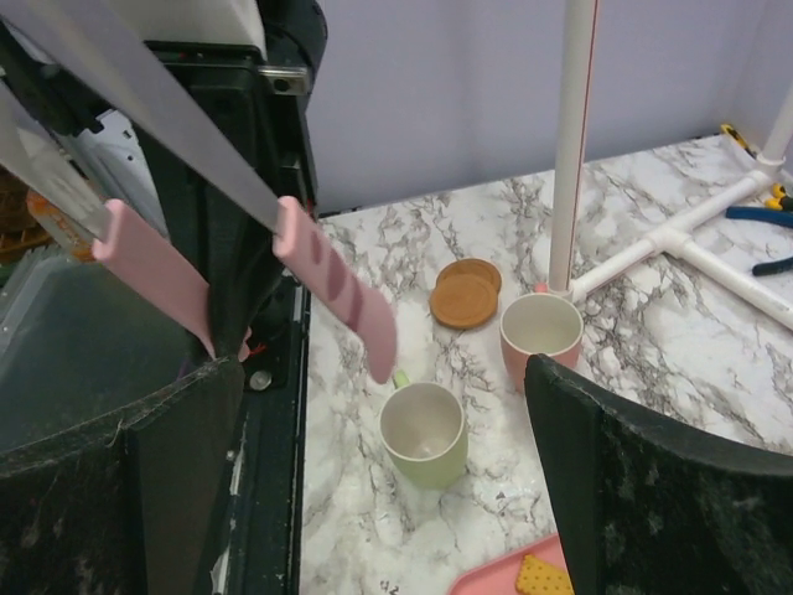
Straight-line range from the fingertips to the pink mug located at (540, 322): 422 millimetres.
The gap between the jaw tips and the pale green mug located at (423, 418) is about 375 millimetres.
